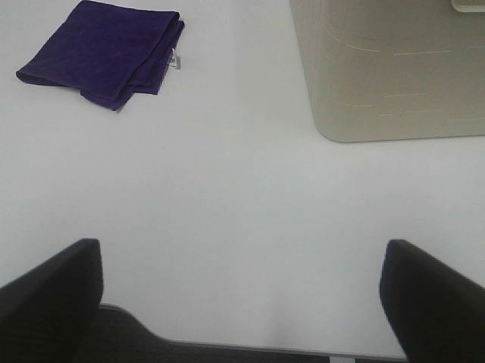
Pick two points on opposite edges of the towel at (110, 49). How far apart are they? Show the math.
Actual size ≈ 15.4 cm
Edges: (55, 32), (166, 67)
Apparent size = √((166 − 55)² + (67 − 32)²) = 116 px
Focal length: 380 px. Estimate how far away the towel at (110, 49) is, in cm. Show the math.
Depth = focal length × actual size ÷ apparent size = 380 × 15.4 ÷ 116 = 50.4 cm
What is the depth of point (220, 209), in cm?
37.2
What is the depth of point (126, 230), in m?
0.361
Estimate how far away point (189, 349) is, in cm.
30.2
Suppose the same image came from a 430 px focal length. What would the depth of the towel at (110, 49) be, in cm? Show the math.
Depth = focal length × actual size ÷ apparent size = 430 × 15.4 ÷ 116 = 57.1 cm
